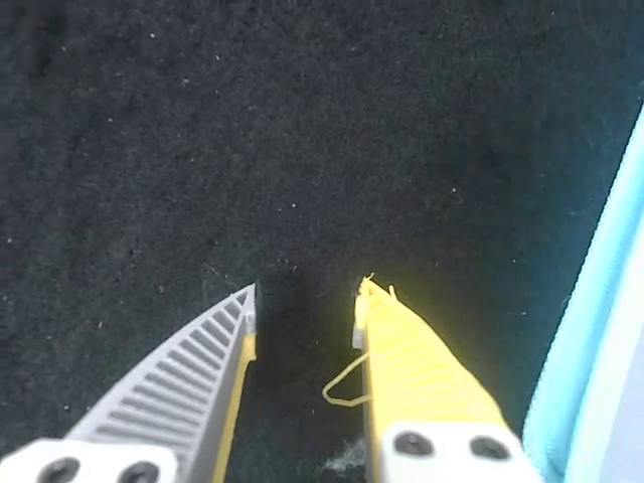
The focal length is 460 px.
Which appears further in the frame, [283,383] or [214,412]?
[283,383]

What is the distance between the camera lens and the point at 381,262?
0.143 metres

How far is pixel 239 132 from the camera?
136 mm

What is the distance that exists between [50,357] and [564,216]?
164 millimetres

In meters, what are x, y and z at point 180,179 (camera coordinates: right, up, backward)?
(-0.038, 0.016, -0.133)

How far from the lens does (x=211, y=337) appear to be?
0.343ft

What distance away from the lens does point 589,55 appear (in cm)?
15.6

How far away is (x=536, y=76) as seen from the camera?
15.3 cm

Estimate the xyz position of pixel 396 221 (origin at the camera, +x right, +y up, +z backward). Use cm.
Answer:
(2.7, 0.4, -14.4)

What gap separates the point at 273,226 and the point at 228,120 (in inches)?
1.35

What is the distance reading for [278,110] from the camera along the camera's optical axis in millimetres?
138

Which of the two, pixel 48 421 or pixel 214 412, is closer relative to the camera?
pixel 214 412

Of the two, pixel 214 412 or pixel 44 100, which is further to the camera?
pixel 44 100

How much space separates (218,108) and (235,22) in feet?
0.087

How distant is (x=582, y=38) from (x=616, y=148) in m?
0.039

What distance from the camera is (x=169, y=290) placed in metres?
0.133

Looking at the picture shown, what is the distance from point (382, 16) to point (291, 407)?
0.405 ft

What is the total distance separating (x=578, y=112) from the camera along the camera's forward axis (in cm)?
15.5

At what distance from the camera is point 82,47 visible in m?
0.131

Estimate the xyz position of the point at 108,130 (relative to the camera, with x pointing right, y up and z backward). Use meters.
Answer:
(-0.057, 0.030, -0.131)

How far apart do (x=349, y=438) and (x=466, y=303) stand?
0.182 feet
